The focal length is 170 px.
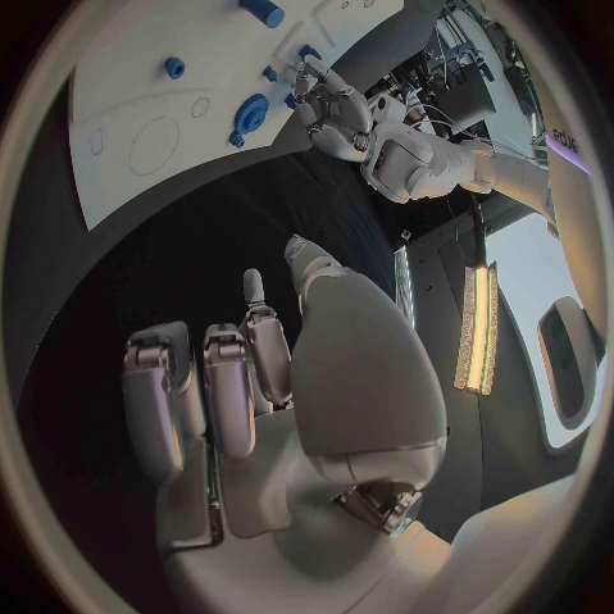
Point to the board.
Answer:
(165, 142)

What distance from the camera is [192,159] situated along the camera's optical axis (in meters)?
0.18

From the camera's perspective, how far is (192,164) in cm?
19.3

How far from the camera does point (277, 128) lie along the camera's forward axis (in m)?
0.31

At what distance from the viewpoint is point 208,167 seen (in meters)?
0.25

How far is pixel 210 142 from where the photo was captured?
0.19 m

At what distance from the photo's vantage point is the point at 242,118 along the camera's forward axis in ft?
0.62

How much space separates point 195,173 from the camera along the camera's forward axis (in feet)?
0.75

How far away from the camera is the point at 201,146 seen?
0.591ft

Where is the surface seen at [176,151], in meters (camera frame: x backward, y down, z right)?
(-0.146, -0.157, -0.163)
